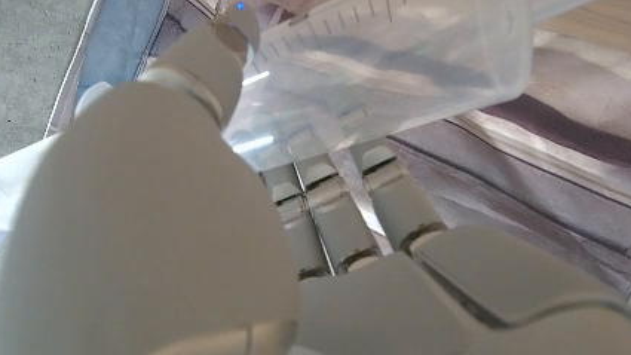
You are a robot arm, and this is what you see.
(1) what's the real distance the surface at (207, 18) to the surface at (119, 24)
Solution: about 23.5 cm
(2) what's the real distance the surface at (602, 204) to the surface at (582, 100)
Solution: about 12.2 cm
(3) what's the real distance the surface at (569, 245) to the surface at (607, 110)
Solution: about 15.7 cm
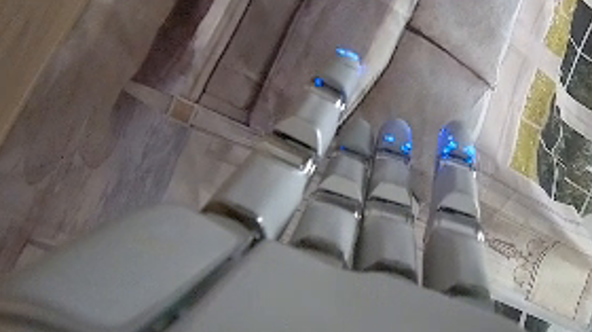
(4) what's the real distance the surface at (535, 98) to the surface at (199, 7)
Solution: about 45.2 cm
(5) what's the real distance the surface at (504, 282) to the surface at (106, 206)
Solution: about 53.7 cm
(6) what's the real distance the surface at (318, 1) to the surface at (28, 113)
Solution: about 31.8 cm
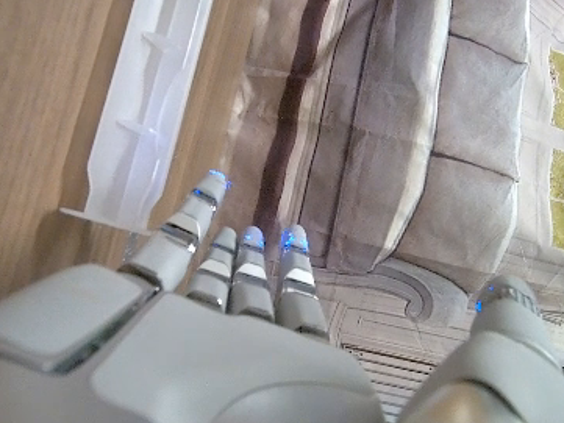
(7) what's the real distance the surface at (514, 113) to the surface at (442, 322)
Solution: about 33.2 cm
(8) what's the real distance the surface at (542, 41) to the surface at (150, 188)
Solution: about 71.3 cm
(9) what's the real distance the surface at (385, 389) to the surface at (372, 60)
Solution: about 48.2 cm
